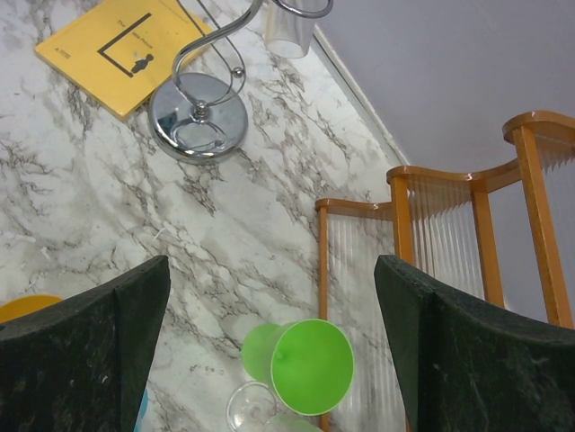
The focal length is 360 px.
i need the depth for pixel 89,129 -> approx. 48.4 cm
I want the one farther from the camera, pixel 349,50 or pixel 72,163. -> pixel 349,50
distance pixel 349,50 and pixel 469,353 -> approx. 66.5 cm
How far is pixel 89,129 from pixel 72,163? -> approx. 5.5 cm
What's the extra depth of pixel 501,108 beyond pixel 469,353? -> approx. 41.1 cm
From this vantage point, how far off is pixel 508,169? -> approx. 40.4 cm
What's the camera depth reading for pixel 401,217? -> approx. 41.0 cm
